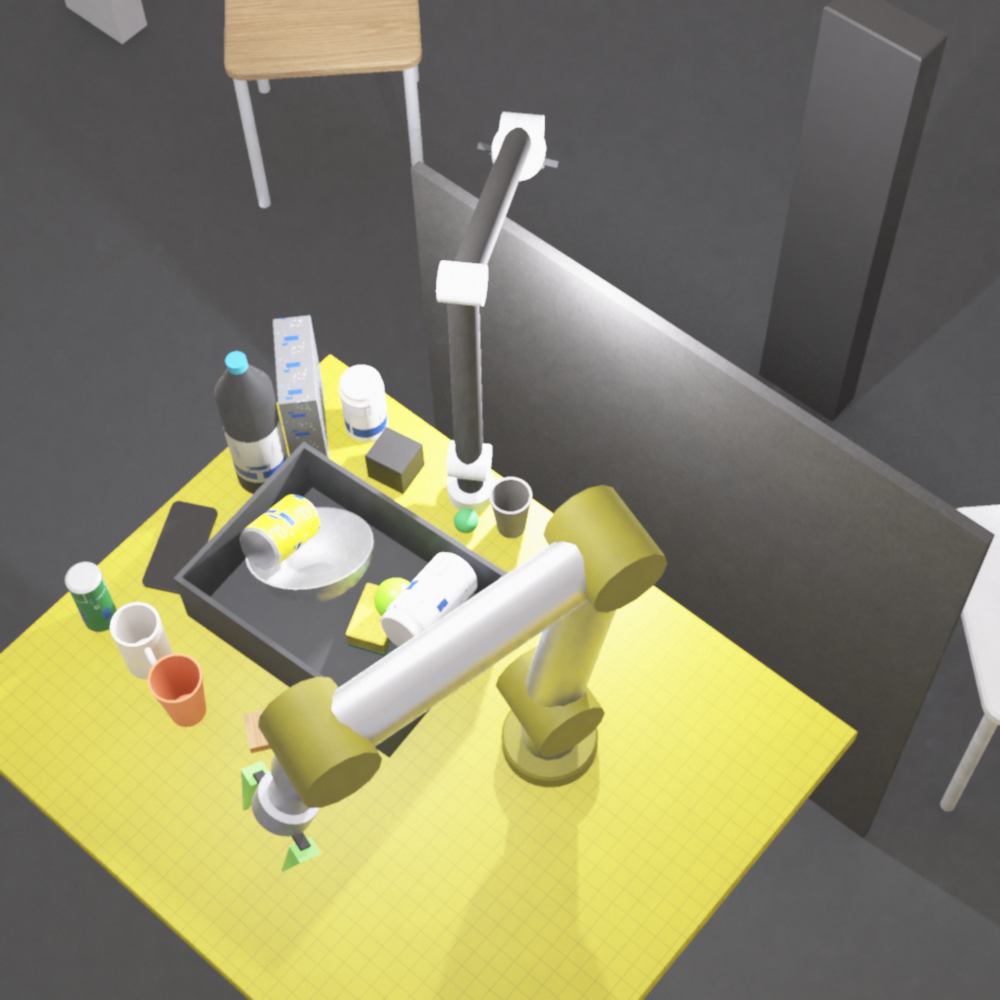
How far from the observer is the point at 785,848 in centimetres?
350.6

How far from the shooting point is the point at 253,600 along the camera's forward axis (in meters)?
2.78

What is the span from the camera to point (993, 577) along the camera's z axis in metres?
3.29

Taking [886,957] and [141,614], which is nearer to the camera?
[141,614]

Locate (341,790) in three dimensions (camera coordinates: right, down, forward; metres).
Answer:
(-0.192, 0.352, 2.178)

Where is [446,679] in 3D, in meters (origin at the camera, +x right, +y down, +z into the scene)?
(-0.065, 0.217, 2.172)

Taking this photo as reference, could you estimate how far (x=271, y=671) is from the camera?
270.3 cm

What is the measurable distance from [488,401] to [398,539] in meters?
0.57

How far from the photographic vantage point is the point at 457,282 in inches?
96.00

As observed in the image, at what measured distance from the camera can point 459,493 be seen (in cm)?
283.7

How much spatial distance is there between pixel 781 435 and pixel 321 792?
0.95m

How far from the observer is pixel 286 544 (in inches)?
105.29

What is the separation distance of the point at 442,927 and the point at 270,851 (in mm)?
273

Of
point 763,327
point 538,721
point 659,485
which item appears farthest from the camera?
point 763,327

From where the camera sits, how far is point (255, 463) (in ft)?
9.19

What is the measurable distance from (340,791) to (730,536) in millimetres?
1071

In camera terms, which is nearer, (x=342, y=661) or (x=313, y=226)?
(x=342, y=661)
